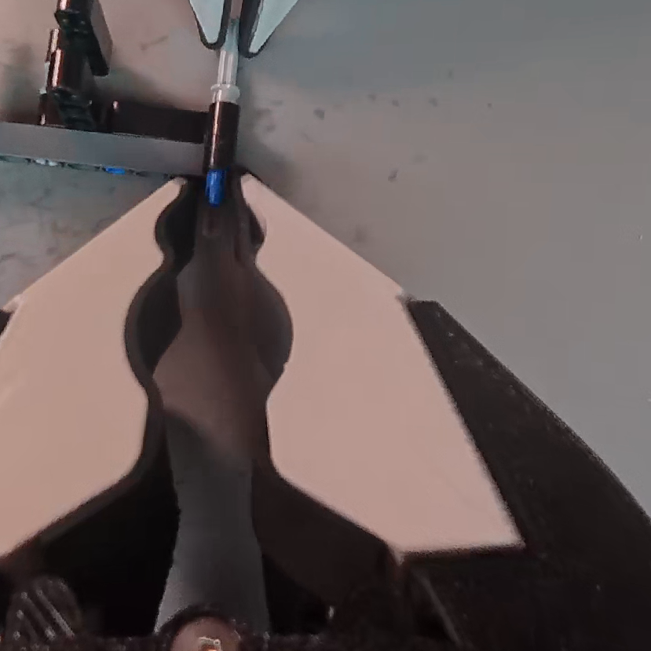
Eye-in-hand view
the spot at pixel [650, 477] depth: 16 centimetres
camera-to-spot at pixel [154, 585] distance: 15 centimetres
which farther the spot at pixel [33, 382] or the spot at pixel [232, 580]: The spot at pixel [232, 580]
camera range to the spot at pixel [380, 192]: 15 centimetres
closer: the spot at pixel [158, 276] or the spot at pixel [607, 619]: The spot at pixel [607, 619]
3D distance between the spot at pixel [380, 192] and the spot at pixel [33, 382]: 10 centimetres
